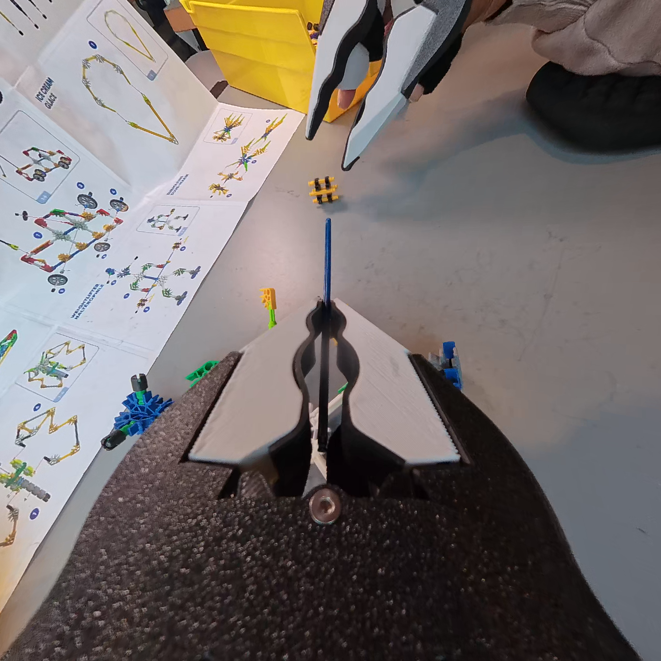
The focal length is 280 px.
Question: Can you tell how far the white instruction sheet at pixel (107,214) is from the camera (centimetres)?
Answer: That's 33.6 centimetres.

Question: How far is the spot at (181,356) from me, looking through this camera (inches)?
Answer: The spot at (181,356) sits about 9.2 inches away.

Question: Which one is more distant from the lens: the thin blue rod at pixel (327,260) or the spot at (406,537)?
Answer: The thin blue rod at pixel (327,260) is more distant.

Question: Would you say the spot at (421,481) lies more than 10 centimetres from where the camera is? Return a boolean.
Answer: False

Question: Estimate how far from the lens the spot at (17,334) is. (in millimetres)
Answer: Maybe 285 millimetres.

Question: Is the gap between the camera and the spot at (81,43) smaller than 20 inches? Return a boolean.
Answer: True

